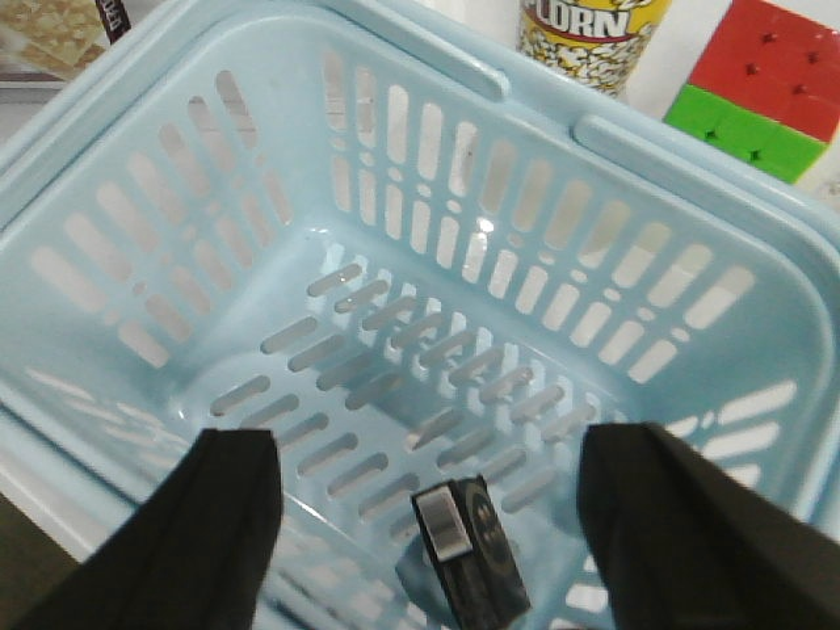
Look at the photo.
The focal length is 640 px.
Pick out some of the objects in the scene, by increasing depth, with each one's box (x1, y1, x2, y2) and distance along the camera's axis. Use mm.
- red and green block: [665, 0, 840, 182], 379 mm
- yellow corn can: [518, 0, 671, 96], 415 mm
- light blue plastic basket: [0, 0, 840, 630], 416 mm

